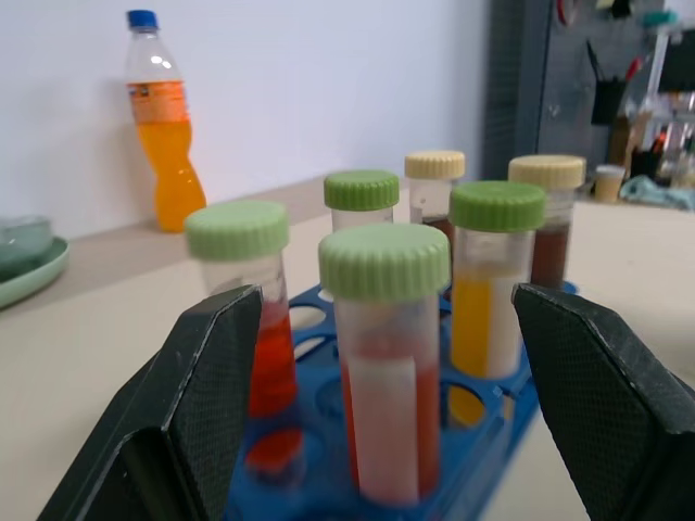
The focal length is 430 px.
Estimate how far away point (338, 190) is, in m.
0.191
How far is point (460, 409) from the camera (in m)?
0.165
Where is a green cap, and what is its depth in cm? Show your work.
Position in the image: (377, 263)
Opposite edges: (319, 262), (449, 262)
Span in pixels = 449 − 319 = 130 px
Actual span ≈ 3.4 cm
Distance from the camera = focal length × actual span / span in pixels = 430 × 3.4 / 130 = 11.2 cm
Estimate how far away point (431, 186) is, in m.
0.242
